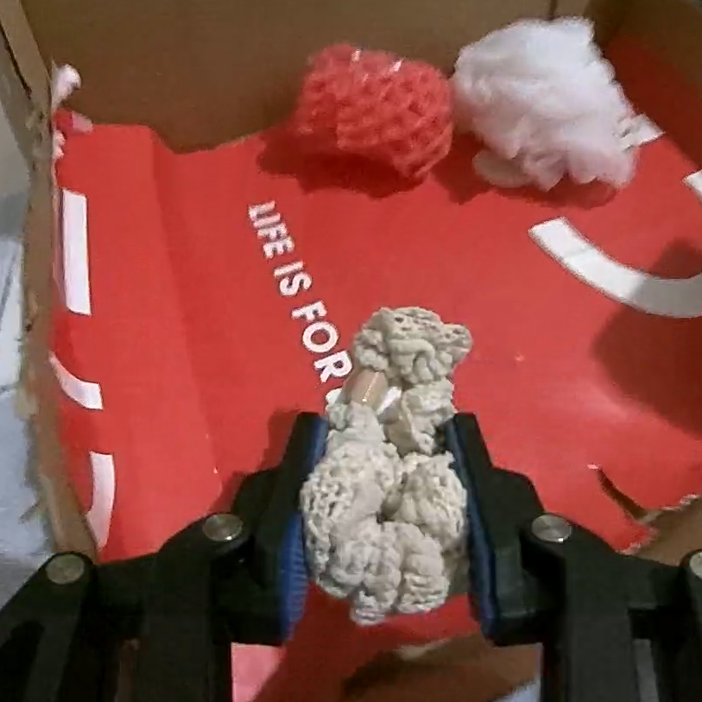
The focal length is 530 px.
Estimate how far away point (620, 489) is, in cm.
15.7
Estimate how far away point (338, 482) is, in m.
0.091
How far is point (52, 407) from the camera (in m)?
0.114
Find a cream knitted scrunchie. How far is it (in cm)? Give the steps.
Position in the image: (381, 501)
Edges: (319, 463), (452, 467)
Size in pixels = sqrt((452 - 319)**2 + (467 - 463)**2) = 133 px
Real size ~ 2.5 cm
Distance from the camera = focal length * real size / size in pixels = 530 * 2.5 / 133 = 10.0 cm
